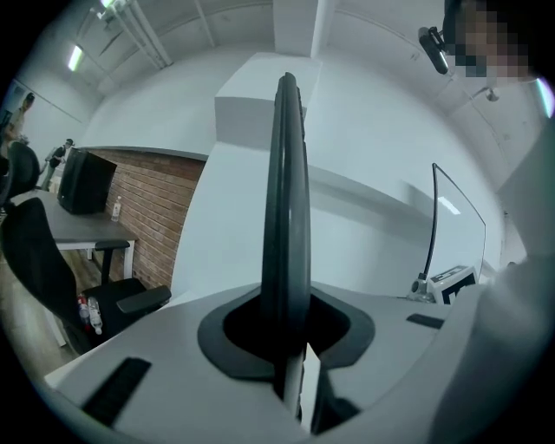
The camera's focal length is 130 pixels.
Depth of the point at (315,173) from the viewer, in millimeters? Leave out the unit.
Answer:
621
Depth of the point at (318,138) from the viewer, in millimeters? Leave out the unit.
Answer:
569
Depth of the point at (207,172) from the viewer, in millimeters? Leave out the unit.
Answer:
549
